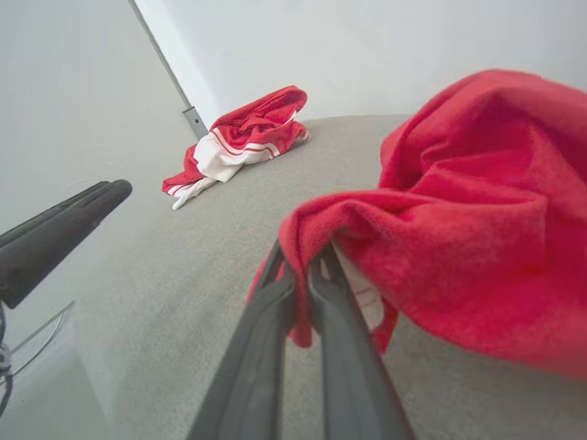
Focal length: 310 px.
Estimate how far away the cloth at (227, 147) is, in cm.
49.1
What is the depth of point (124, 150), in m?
0.962
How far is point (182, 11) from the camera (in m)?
0.911
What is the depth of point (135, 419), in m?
0.217
